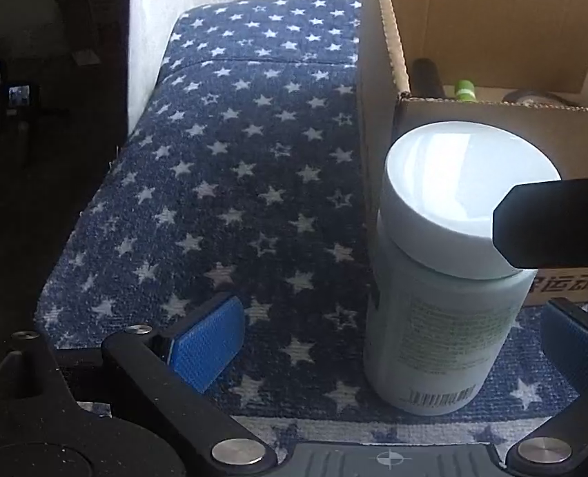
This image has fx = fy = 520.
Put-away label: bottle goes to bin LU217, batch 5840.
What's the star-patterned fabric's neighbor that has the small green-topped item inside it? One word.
Box
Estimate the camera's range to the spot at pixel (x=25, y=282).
I'd estimate 0.873 m.
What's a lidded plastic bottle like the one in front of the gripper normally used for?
Storing things like pills or supplements
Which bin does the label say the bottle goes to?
Bin LU217
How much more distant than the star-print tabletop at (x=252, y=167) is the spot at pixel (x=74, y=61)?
Close to 1.095 m.
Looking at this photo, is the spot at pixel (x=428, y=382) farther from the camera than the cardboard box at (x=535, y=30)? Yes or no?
no
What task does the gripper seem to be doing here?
It seems to be moving in to grasp the white bottle.
